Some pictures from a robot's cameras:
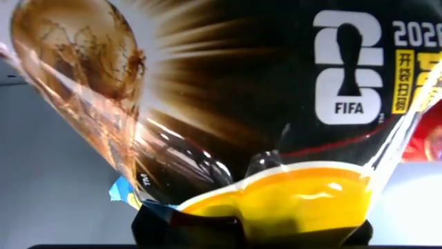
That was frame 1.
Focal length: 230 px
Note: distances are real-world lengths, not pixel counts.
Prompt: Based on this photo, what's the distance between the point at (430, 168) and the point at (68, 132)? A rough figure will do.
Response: 37 centimetres

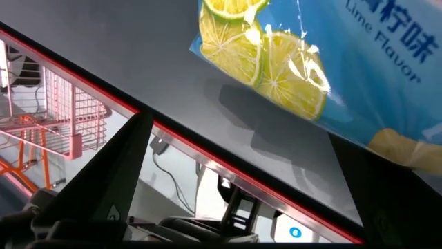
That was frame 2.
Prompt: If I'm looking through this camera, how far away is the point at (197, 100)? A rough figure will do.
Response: 16 centimetres

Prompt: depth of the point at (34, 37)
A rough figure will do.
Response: 24 centimetres

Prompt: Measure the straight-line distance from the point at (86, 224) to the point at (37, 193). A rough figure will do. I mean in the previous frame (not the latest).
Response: 5 centimetres

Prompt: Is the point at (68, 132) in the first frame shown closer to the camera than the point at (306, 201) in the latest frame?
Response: No

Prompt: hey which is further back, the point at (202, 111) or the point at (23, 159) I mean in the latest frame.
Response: The point at (23, 159)

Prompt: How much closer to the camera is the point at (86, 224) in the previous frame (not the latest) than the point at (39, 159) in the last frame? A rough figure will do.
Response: 180 centimetres

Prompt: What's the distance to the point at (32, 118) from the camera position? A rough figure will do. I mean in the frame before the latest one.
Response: 19 centimetres

